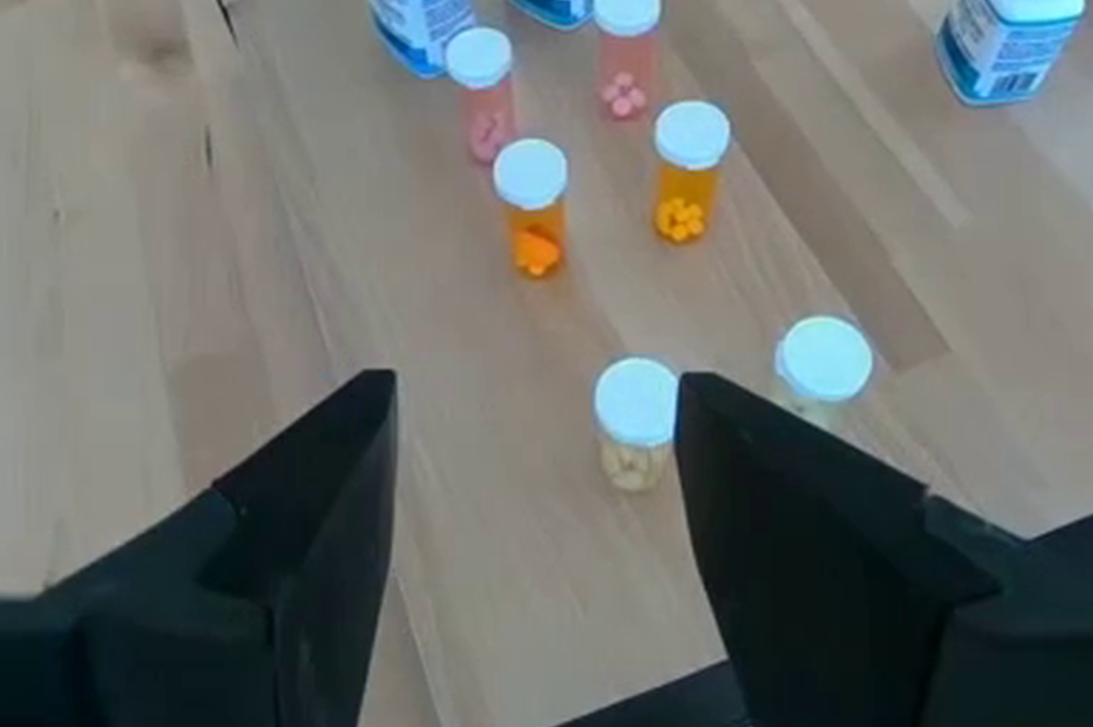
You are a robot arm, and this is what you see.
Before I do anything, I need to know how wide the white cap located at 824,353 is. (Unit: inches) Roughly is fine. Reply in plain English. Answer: The span of the white cap located at 824,353 from edge to edge is 1 inch.
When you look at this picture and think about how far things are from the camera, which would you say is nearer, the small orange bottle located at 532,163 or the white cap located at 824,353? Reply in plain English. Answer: Comparing how far the small orange bottle located at 532,163 and the white cap located at 824,353 are from the camera, the nearer is the white cap.
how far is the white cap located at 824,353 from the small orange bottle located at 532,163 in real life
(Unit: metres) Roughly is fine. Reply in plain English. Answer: Between the small orange bottle located at 532,163 and the white cap located at 824,353, the distance is 0.12 metres.
